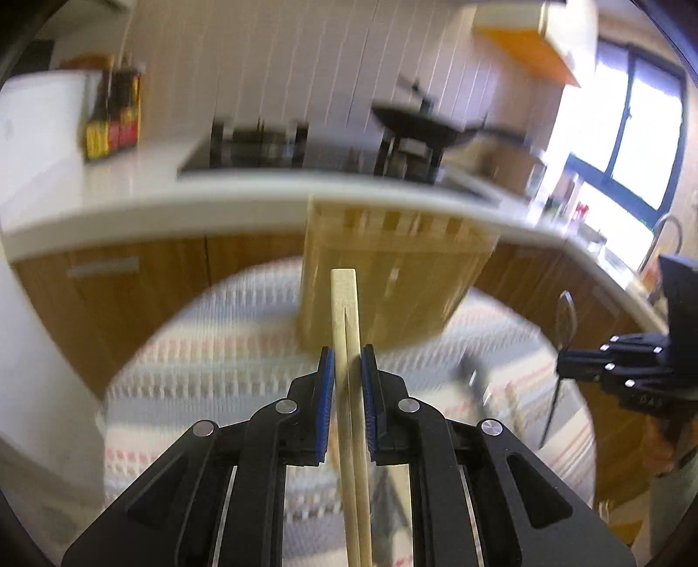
> Could you check if the pan at 428,126 is closer to the camera than 240 mm? (yes/no)
no
> Depth reading at the wooden holder at 393,279? Tell me briefly.
Looks like 224 mm.
> Could you estimate how much farther pixel 162,190 is from the camera than pixel 302,503? Tell me briefly.
Something like 108 mm.
> dist pixel 542,142 to the kitchen worktop at 131,192? Tell me briefly.
It's about 1586 mm.
